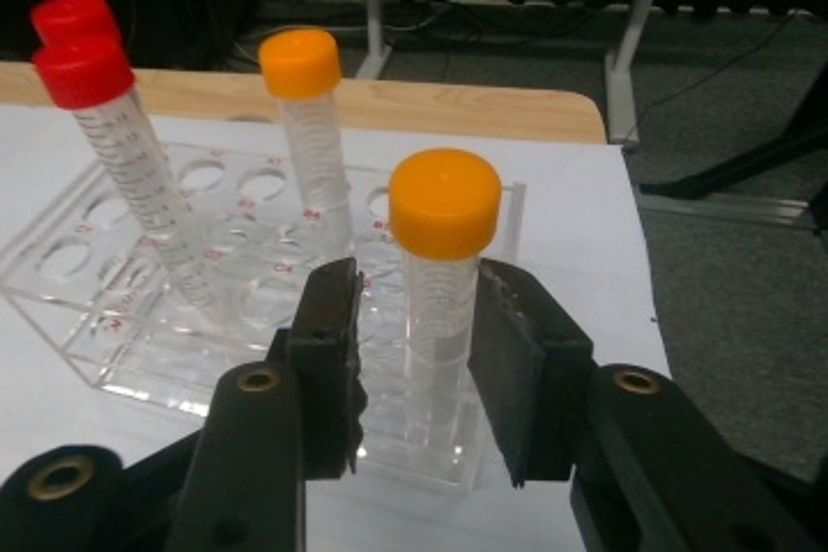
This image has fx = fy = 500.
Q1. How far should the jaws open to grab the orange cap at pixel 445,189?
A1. About 1.9 cm

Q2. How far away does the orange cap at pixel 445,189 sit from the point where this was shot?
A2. About 8.9 cm

